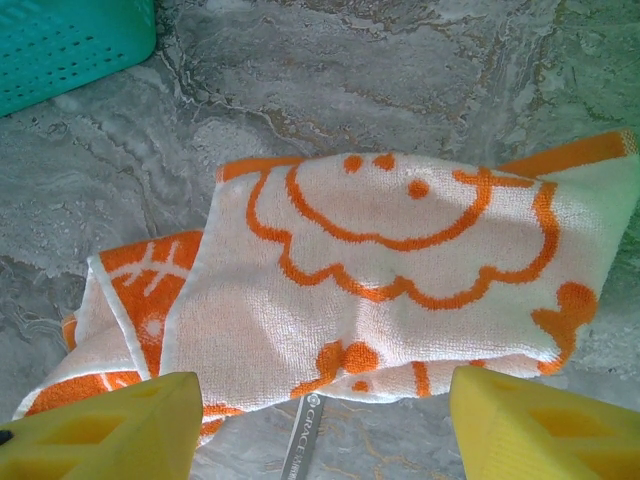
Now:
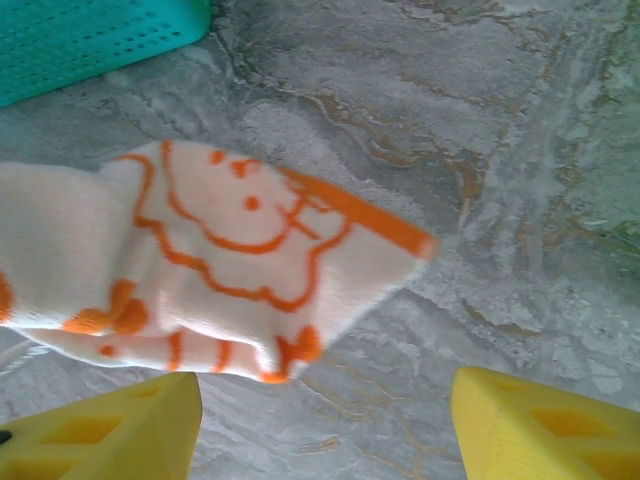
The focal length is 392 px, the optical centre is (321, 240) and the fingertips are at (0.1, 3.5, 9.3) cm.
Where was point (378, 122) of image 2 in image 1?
[324, 135]
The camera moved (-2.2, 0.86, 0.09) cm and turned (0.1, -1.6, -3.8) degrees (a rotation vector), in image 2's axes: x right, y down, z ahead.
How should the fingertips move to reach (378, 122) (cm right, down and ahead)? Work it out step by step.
Match in image 1: (324, 135)
Lens distortion: small
Without the rotation = (324, 135) rotated by (-0.1, 1.6, 3.8) degrees = (342, 136)
Disparity in x = 342 − 378 = -36 px
Pixels from centre = 342 − 321 = 21 px
Depth = (focal length × move right − pixels from centre × move ahead) ÷ disparity = (392 × (-2.2) − 21 × 0.09) ÷ (-36) = (-862.4 − 1.89) ÷ (-36) = -864.29 ÷ (-36) = 24.0 cm
Right of the camera = (x − centre x) × depth ÷ focal length = (378 − 321) × 24.0 ÷ 392 = 3.5 cm
Down from the camera = (y − centre y) × depth ÷ focal length = (122 − 240) × 24.0 ÷ 392 = -7.2 cm
Offset = (right, down, depth) − fingertips = (3.5, -7.2, 24.0) − (0.1, 3.5, 9.3) = (3.4, -10.7, 14.7) cm
Between the fingers? no
